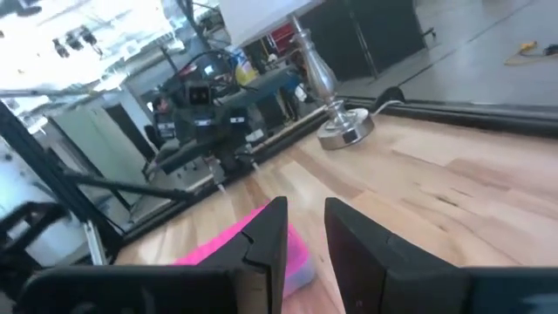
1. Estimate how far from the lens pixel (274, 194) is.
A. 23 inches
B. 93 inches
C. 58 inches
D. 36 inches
A.
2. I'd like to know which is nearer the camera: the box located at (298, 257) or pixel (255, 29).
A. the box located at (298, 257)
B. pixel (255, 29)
A.
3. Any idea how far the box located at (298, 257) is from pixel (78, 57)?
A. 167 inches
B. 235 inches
A.
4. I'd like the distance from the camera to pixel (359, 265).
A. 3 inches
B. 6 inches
A.
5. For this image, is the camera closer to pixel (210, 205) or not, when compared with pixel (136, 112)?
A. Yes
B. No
A.
